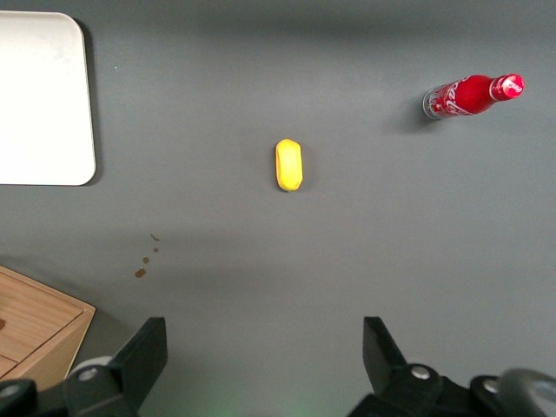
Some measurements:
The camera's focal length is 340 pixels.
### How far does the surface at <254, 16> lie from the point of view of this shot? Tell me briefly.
Close to 51.7 centimetres.

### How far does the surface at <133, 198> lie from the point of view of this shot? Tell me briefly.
Close to 57.2 centimetres.

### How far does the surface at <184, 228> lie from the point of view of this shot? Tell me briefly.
Close to 58.4 centimetres.

